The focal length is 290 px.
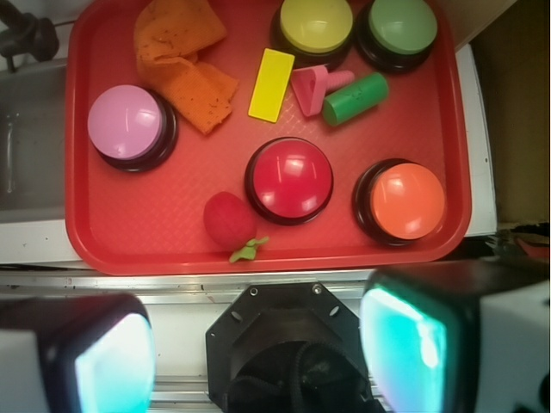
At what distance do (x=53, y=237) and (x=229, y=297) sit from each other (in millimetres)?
193

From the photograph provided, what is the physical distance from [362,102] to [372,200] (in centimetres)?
9.3

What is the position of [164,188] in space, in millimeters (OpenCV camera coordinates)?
(-98, -22, 284)

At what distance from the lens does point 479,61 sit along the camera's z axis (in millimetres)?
302

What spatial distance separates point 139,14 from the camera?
290 mm

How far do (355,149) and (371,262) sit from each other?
116 mm

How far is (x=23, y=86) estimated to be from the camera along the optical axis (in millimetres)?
288

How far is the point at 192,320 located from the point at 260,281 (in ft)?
0.254

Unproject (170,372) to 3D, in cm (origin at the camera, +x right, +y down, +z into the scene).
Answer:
(-9.1, 16.2, 27.5)

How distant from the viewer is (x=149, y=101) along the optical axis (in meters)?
0.262

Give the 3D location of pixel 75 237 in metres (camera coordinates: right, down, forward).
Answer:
(-0.182, 0.026, 0.269)

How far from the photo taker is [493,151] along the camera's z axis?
30.0cm

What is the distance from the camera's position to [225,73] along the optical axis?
29.0 centimetres

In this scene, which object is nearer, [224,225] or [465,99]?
[224,225]

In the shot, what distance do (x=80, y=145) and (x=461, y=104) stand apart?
1.305ft

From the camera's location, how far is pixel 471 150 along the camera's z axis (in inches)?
11.77

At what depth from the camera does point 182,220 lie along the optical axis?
284mm

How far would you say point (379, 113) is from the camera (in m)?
0.294

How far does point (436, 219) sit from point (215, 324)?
229mm
